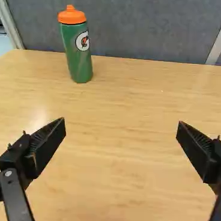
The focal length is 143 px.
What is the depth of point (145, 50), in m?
0.618
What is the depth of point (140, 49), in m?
0.616
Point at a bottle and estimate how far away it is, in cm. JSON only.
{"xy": [78, 52], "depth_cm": 40.9}
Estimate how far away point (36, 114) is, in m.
0.378
